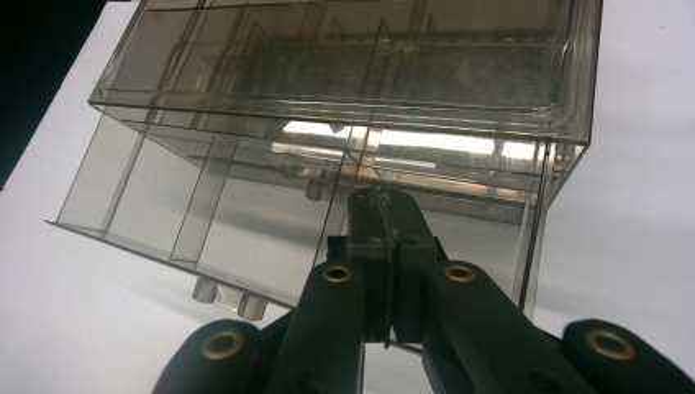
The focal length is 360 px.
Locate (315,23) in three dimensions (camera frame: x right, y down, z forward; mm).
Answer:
(-14, -78, 160)

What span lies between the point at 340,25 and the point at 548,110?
3.66 inches

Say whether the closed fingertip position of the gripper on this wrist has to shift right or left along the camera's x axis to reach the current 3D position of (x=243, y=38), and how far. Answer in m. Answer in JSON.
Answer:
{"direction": "left", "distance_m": 0.059}

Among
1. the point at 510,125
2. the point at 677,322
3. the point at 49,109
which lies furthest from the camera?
the point at 49,109

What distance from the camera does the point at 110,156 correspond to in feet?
0.649

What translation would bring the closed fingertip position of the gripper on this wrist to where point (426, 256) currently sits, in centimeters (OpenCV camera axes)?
(0.9, 0.7, -3.5)

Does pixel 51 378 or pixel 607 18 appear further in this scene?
pixel 51 378

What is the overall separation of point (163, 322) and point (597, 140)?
30.4 cm

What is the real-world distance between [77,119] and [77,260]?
159 mm

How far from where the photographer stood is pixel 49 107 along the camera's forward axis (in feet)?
1.289

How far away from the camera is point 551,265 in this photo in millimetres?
186

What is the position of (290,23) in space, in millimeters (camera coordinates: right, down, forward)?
(-26, -80, 166)

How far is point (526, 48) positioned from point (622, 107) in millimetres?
120

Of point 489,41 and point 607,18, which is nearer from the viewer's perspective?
point 489,41

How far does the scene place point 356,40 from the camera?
148 mm

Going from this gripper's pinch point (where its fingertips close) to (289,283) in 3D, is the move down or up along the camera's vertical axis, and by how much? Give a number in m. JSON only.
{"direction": "down", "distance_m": 0.050}

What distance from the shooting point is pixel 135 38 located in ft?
0.651

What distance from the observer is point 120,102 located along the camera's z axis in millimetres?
180

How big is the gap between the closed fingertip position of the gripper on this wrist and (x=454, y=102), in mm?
48

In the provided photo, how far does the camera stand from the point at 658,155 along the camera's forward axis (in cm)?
18.5

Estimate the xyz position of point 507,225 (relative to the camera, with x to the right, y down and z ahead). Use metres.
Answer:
(0.090, 0.016, 0.199)

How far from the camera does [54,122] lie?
0.382 meters

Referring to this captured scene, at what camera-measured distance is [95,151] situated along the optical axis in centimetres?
19.3

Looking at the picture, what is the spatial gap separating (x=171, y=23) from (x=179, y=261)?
5.28 inches

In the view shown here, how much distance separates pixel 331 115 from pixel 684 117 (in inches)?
7.48

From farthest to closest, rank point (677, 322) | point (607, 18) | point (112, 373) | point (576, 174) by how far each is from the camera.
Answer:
1. point (112, 373)
2. point (607, 18)
3. point (576, 174)
4. point (677, 322)

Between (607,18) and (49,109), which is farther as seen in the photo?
(49,109)
